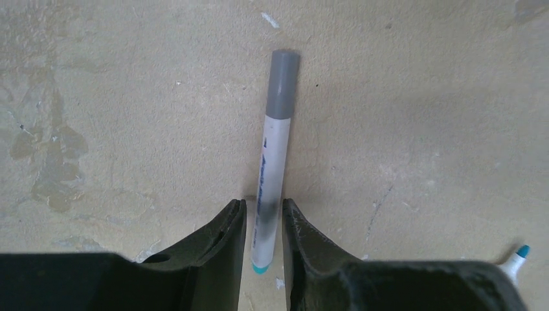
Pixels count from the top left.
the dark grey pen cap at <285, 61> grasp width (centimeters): 1.3
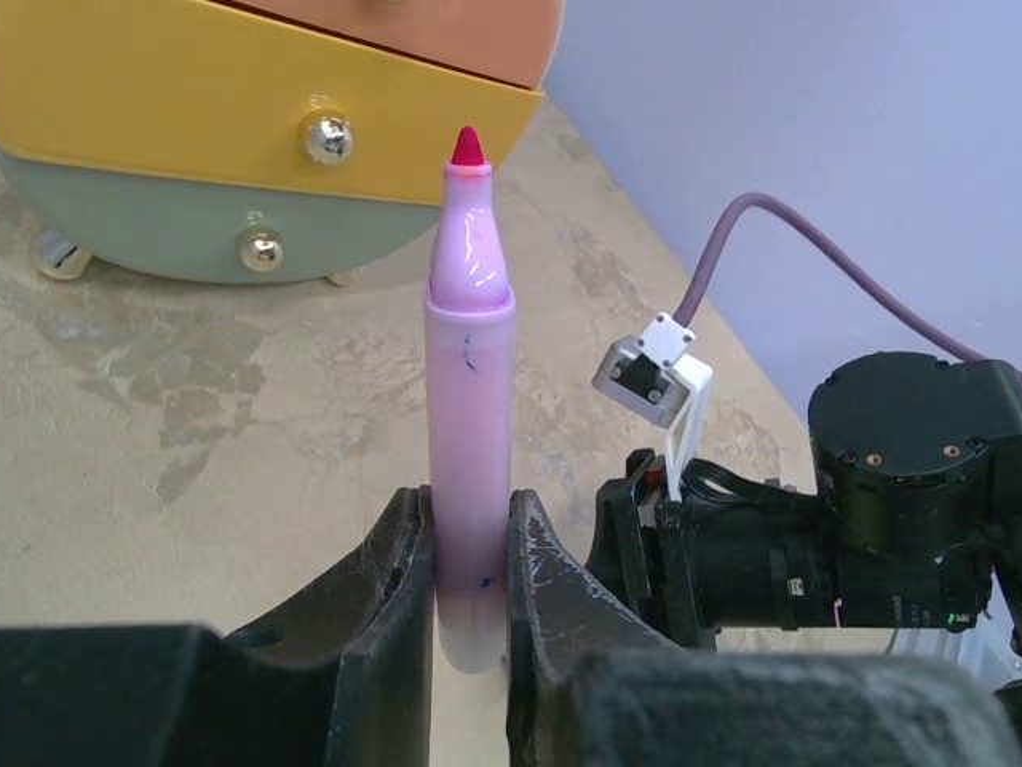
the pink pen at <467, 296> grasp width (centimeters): 1.4
